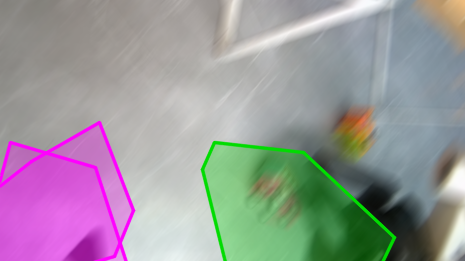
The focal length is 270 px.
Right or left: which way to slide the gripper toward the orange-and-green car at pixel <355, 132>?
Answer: right
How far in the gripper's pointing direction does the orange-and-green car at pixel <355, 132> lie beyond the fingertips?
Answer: 211 mm
